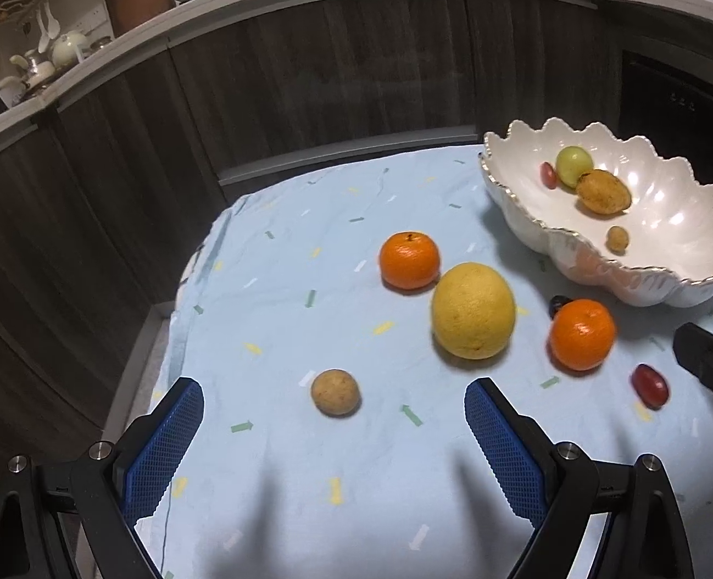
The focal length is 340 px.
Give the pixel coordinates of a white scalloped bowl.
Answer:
(678, 254)

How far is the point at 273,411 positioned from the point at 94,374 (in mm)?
749

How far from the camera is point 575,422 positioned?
0.16 metres

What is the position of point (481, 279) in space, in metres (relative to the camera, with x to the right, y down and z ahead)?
(0.072, -0.006, 0.185)

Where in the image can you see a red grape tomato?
[650, 385]

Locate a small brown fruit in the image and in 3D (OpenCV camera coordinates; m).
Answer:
(336, 393), at (-0.011, 0.057, 0.179)

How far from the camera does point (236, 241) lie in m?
0.34

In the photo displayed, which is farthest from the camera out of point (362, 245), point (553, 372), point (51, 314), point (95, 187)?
point (95, 187)

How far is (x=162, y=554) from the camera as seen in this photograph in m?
0.12

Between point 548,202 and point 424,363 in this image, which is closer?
point 424,363

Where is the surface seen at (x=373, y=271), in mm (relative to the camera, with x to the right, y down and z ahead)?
(14, -15, 277)

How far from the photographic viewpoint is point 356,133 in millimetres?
655

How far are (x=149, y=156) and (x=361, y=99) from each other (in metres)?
0.49

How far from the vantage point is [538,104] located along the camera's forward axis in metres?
0.61

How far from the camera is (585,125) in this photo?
2.077 ft

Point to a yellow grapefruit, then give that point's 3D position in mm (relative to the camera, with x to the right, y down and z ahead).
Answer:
[473,309], at (64, 11, 177)

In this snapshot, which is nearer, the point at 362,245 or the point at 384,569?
the point at 384,569

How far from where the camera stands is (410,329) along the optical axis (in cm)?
22.9

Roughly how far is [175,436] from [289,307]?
18.0 cm

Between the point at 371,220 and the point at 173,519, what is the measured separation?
0.30 m

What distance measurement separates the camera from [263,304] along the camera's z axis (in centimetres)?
26.4
